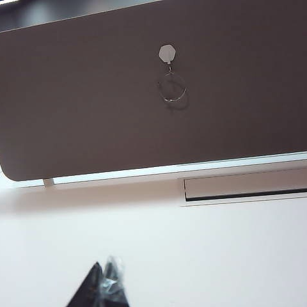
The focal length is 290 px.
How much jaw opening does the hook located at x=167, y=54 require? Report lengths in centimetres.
3.0 centimeters

